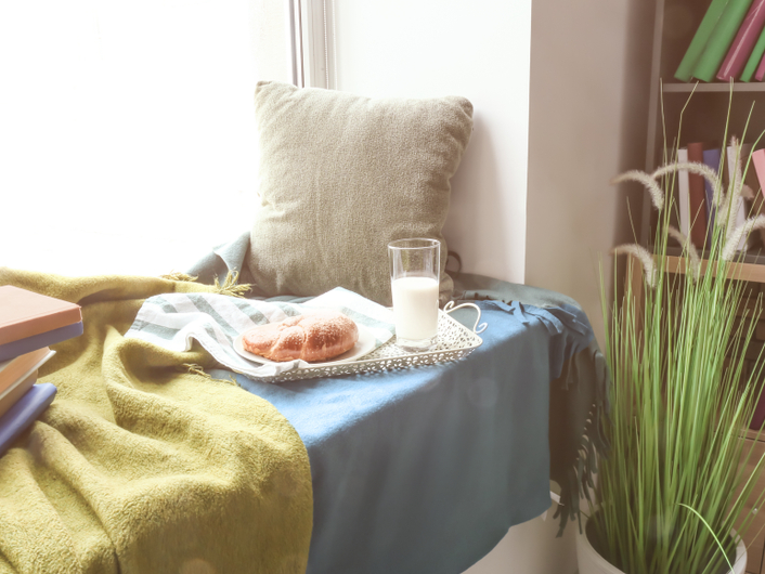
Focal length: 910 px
Tell me how far into the scene the beige throw pillow sits, measured from the camera. (in meters) Use a full sentence. Measured from the camera, the beige throw pillow is 1.54 meters away.
Any idea how wide the beige throw pillow is (meters)? Use a full sentence. The breadth of the beige throw pillow is about 0.46 meters.
I'd like the distance from the camera to the striped cloth napkin. (in meters) Use a full sentence. From where the picture was taken, the striped cloth napkin is about 1.35 meters away.
I'd like to know the distance between the beige throw pillow near (349, 185) and the striped cloth napkin near (243, 316). (in meters) Use a full sentence. The distance separating the beige throw pillow near (349, 185) and the striped cloth napkin near (243, 316) is roughly 0.33 meters.
